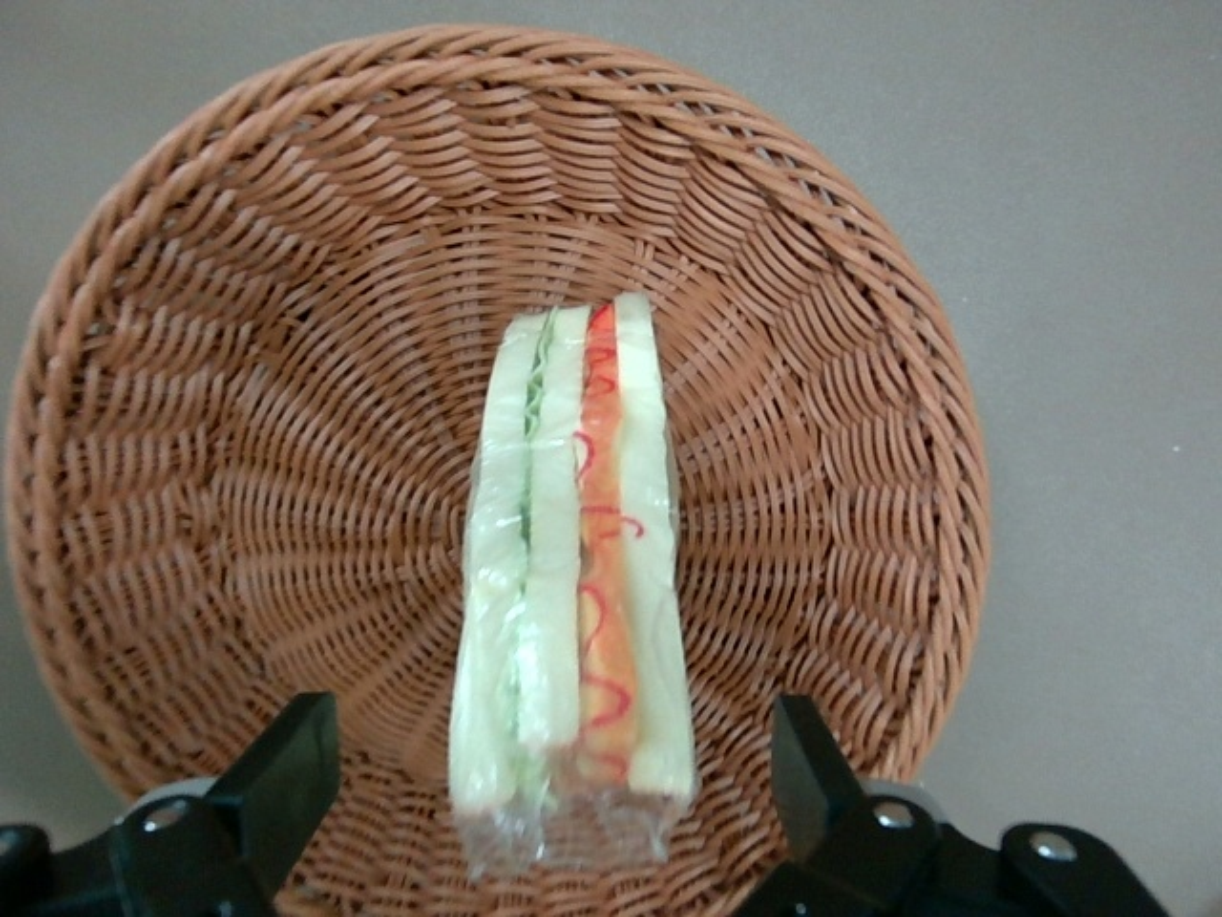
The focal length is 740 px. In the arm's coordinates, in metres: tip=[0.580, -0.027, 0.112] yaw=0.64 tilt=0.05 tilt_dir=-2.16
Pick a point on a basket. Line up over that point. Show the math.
Basket: pixel (249, 383)
Spot straight below the gripper: (561, 705)
Gap right in the picture ≈ -0.119 m
Gap up in the picture ≈ 0.065 m
Picture right, in the arm's axes = (cos(yaw), sin(yaw)) = (cos(0.64), sin(0.64)) = (0.802, 0.597)
Picture up, in the arm's axes = (-sin(yaw), cos(yaw)) = (-0.597, 0.802)
Move = gap right × picture right + gap up × picture up = -0.119 × (0.802, 0.597) + 0.065 × (-0.597, 0.802) = (-0.134, -0.019) m
Target = tip + move = (0.580, -0.027) + (-0.134, -0.019) = (0.446, -0.046) m
Length of the move = √((-0.134)² + (-0.019)²) = 0.135 m
Already lined up (within 0.02 m)? 0.135 ≥ 0.02, so no
